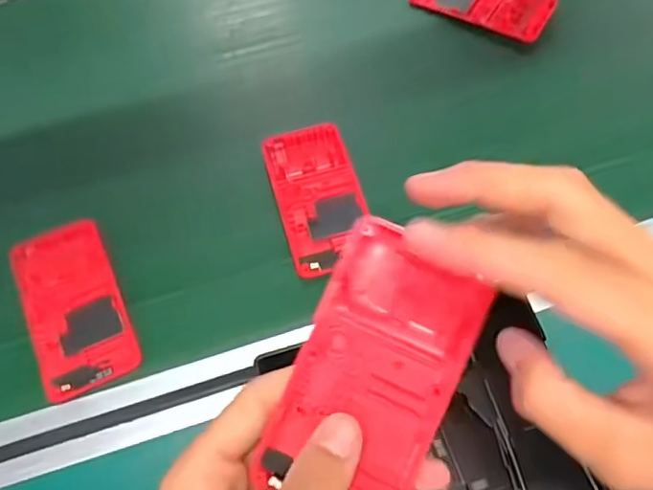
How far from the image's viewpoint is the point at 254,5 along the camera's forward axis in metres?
1.229

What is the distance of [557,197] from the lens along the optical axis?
20.8cm

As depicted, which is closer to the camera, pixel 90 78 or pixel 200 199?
pixel 90 78

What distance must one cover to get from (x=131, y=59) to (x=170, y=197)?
0.258m

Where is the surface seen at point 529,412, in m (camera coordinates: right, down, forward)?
(0.076, 0.063, 0.216)

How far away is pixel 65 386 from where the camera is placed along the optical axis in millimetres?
375

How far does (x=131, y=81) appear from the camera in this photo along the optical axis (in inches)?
40.99

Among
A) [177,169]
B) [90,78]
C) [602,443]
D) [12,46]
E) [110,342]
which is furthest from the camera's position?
[177,169]

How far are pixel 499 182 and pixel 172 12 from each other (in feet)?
3.257

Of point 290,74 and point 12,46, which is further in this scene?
point 290,74

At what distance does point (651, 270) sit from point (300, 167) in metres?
0.296

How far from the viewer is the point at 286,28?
1251mm

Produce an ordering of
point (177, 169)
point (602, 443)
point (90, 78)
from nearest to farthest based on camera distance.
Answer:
point (602, 443), point (90, 78), point (177, 169)

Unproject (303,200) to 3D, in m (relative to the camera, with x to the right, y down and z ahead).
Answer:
(-0.017, -0.033, 0.427)

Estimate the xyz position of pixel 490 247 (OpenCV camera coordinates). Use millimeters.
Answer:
(54, 1, 192)

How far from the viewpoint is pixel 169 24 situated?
1.059 meters

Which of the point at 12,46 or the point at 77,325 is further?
the point at 12,46

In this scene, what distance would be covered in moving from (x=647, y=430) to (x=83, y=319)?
1.093 feet

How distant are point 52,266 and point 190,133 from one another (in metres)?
0.750

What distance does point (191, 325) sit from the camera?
3.838 feet

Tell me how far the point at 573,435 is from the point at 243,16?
3.883 feet

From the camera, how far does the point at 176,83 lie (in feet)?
3.587

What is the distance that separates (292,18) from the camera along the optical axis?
1.239m
